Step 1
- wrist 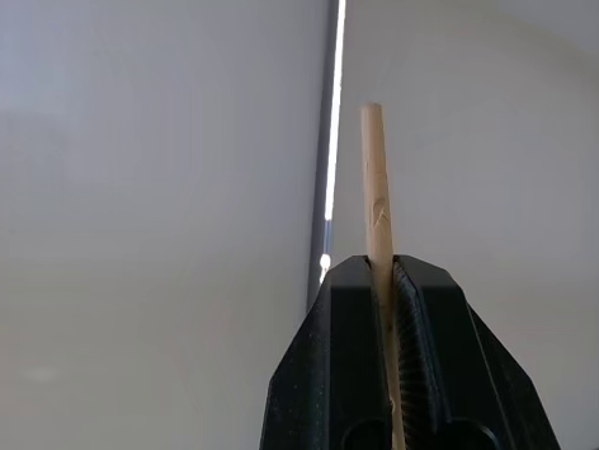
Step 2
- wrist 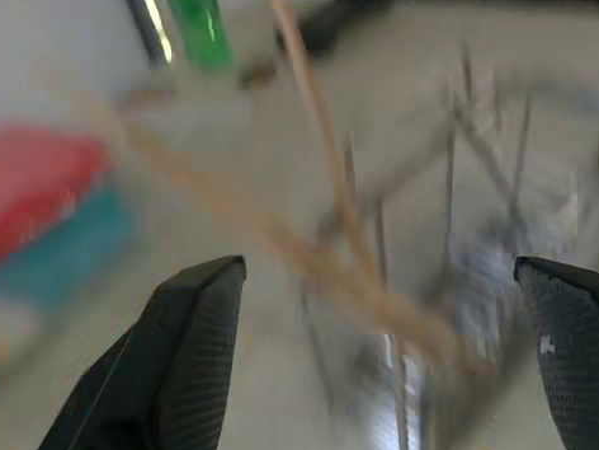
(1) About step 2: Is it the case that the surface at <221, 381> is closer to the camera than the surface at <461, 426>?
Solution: yep
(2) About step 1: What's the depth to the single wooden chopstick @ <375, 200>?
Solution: It's 9.8 cm away.
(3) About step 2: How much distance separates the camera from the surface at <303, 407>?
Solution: Roughly 31.6 cm from the viewpoint.
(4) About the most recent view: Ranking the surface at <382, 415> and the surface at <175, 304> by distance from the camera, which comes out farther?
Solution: The surface at <382, 415> is the farther one.
